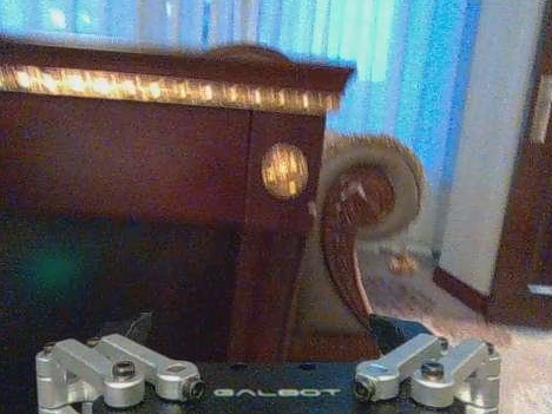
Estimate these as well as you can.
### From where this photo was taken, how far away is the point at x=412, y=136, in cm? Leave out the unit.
260.3

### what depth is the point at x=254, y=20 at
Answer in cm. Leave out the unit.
233.3

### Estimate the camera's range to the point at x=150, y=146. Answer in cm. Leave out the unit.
45.6

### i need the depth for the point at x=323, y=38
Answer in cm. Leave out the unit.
243.4

